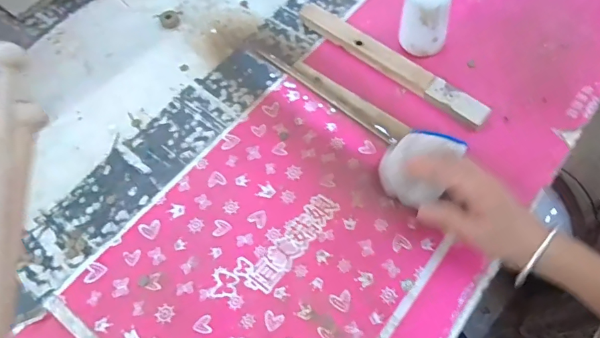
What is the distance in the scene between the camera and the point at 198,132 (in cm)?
55.0

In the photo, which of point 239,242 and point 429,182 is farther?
point 239,242

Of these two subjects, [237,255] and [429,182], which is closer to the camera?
[429,182]

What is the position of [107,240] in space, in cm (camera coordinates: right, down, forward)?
(-20.3, 7.9, 49.9)

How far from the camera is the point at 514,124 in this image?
50.2 centimetres

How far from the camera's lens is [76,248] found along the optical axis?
499 mm

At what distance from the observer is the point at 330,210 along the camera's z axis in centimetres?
48.0

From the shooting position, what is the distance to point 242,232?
48.3 cm

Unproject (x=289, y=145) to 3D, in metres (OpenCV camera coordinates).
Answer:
(-0.010, -0.028, 0.526)

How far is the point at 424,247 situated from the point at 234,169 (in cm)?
23.9

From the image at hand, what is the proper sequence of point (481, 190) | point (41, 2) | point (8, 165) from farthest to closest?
1. point (41, 2)
2. point (481, 190)
3. point (8, 165)

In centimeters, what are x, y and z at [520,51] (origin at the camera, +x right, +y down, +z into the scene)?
(30.6, -16.3, 55.0)

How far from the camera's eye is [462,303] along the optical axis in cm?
41.3

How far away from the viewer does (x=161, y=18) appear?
632 millimetres

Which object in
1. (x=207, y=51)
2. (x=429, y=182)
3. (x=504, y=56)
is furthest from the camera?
(x=207, y=51)

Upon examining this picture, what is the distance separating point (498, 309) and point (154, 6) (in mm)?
952

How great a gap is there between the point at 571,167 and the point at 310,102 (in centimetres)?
98.7

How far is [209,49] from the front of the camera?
611 mm

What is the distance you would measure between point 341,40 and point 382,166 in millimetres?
195

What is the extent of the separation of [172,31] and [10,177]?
1.255 feet

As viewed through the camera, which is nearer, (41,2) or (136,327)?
(136,327)

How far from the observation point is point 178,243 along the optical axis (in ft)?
1.59

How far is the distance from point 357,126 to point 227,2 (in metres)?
0.28
